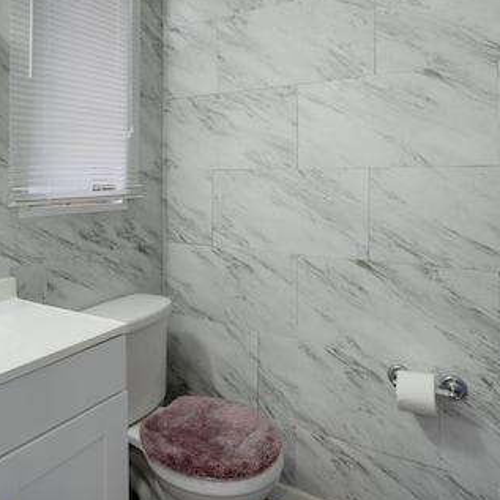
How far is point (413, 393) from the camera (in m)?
1.618
